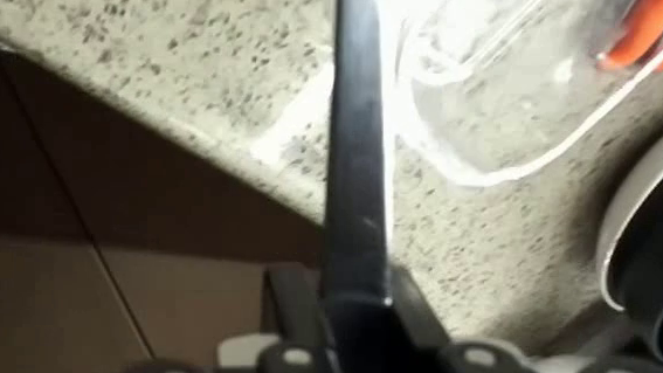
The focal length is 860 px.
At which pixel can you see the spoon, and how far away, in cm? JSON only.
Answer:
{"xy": [359, 80], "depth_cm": 16.9}

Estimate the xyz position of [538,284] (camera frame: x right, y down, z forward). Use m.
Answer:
(0.131, 0.064, 0.580)

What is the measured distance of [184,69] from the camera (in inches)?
12.92

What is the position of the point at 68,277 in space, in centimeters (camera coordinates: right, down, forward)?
(-22.2, 7.7, 70.1)

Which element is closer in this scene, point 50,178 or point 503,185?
point 503,185

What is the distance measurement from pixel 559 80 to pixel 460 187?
0.071 m

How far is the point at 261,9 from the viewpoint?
332 mm

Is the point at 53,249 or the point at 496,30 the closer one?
the point at 496,30

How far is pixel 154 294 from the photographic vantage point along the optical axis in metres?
0.636

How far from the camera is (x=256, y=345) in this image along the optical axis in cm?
13.8

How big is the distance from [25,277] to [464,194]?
1.434 feet

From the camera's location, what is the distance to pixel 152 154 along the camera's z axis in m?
0.699

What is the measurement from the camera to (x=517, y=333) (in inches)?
23.97

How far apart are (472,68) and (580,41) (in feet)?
0.209

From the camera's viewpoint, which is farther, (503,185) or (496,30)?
(503,185)

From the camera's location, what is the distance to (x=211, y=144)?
359mm

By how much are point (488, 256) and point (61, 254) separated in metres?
0.378

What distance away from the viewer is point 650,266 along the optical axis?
0.511m
